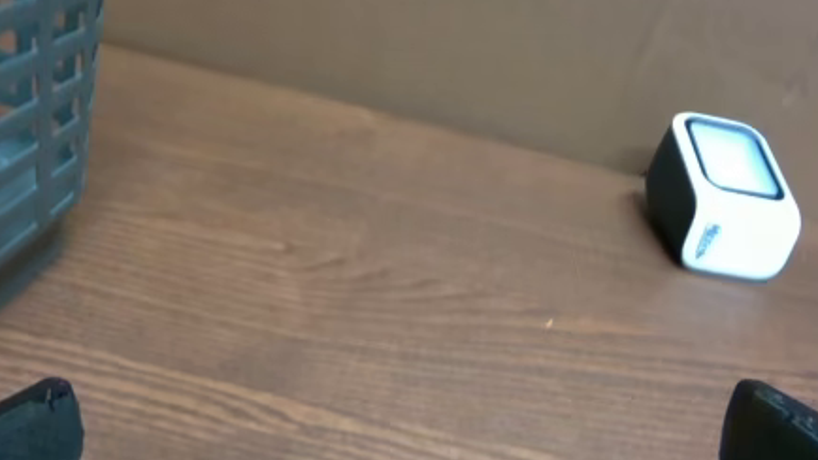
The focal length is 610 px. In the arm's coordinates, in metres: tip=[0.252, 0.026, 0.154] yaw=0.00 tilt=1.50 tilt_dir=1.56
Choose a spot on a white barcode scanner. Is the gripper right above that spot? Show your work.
White barcode scanner: pixel (724, 195)
Spot straight below the gripper: below the image
Gap right in the image ≈ 0.279 m
Gap up in the image ≈ 0.339 m
Image right, in the arm's axes = (cos(yaw), sin(yaw)) = (cos(0.00), sin(0.00)) = (1.000, 0.000)
Image up, in the arm's axes = (-sin(yaw), cos(yaw)) = (0.000, 1.000)
Move = gap right · image right + gap up · image up = 0.279 · (1.000, 0.000) + 0.339 · (0.000, 1.000) = (0.279, 0.339) m
Target = tip + move = (0.252, 0.026) + (0.279, 0.339) = (0.531, 0.365) m
Length of the move = √(0.279² + 0.339²) = 0.439 m
Lined up (within 0.02 m)? 0.439 ≥ 0.02, so no
